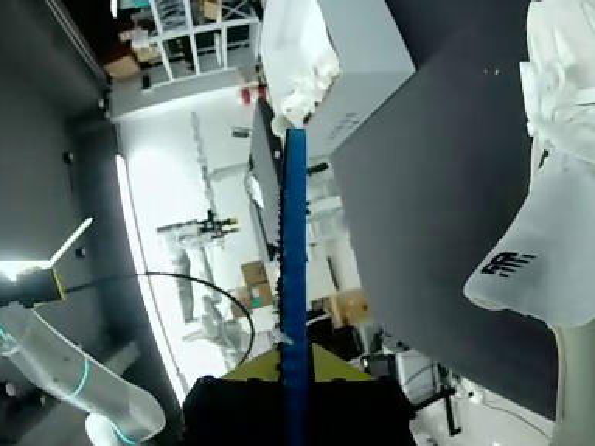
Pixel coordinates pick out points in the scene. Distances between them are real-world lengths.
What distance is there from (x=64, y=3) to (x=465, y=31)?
454.8cm

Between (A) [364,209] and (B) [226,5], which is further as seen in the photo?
(B) [226,5]

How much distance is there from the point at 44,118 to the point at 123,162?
1487 mm

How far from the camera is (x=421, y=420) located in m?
2.211

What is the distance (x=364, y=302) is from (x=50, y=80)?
435.8 cm

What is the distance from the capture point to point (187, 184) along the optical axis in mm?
4545

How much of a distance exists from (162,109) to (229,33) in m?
1.557

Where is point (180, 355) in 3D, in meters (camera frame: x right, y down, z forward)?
(-1.732, 1.950, 4.385)

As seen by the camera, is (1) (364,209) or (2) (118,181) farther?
(2) (118,181)

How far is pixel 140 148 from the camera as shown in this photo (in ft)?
14.684

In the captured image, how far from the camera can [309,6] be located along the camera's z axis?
0.546m

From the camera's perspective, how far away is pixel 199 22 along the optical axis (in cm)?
348.9

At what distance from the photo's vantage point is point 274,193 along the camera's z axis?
173.7cm

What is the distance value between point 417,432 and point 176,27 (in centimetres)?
504.1

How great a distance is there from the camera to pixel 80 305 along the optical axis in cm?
335.4

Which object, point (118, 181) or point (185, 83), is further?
point (185, 83)

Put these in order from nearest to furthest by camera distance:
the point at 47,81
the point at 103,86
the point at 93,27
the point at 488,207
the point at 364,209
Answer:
the point at 488,207, the point at 364,209, the point at 47,81, the point at 93,27, the point at 103,86

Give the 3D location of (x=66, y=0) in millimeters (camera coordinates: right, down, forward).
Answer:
(-2907, -2815, 2628)

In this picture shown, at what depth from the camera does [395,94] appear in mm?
405

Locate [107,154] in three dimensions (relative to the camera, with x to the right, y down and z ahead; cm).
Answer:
(-278.7, -101.9, 419.9)

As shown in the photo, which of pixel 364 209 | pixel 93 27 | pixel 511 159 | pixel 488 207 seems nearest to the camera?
pixel 511 159

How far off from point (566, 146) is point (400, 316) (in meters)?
0.500

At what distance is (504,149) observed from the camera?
0.830 feet
